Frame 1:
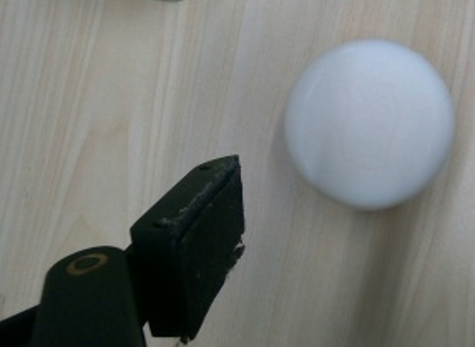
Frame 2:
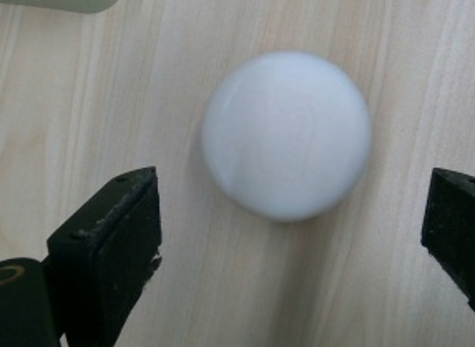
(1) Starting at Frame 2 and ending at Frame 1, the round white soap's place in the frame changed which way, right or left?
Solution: right
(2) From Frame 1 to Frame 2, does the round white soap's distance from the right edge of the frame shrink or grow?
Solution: grow
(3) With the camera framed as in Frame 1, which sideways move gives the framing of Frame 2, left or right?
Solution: right
